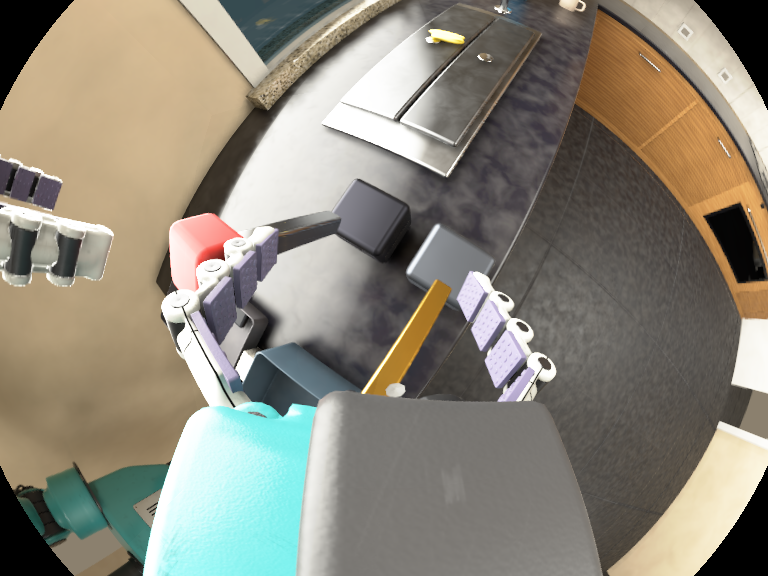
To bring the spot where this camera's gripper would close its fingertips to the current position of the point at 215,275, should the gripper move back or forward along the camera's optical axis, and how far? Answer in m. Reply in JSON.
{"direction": "back", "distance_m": 0.064}

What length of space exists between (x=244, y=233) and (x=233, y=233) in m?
0.03

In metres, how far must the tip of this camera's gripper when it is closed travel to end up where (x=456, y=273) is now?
0.20

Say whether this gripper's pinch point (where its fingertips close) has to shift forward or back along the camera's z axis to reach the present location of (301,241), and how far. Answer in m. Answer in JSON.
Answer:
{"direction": "forward", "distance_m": 0.073}

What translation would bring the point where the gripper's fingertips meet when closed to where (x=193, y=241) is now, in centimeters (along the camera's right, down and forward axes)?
(-10.2, -1.3, -3.4)

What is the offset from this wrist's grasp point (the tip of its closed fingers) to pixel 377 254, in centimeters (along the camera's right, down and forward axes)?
(-0.3, -3.2, 19.6)

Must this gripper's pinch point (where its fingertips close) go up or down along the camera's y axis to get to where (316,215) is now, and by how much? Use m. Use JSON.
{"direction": "up", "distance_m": 0.060}

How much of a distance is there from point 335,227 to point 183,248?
6.71 inches

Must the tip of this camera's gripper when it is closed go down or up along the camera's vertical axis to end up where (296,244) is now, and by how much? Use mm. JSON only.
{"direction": "up", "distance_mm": 25}

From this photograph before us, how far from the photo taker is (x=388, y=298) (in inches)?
16.34

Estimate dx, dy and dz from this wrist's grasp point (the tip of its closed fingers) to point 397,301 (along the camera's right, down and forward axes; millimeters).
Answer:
(28, 35, 264)

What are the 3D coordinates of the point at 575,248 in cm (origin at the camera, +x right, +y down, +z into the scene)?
(111.7, -23.0, 118.4)

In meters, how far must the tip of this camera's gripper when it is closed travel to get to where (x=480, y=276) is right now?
0.06

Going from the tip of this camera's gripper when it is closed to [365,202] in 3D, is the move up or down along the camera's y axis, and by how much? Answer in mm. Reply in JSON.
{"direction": "up", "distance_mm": 108}

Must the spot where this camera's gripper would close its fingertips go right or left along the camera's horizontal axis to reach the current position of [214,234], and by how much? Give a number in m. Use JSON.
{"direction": "left", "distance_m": 0.096}

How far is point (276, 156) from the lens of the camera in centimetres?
46.5

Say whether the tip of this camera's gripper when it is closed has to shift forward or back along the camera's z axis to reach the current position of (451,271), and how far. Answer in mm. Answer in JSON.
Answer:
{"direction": "forward", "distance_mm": 176}

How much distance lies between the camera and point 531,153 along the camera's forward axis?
0.39m

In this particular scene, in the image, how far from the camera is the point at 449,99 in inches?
15.34
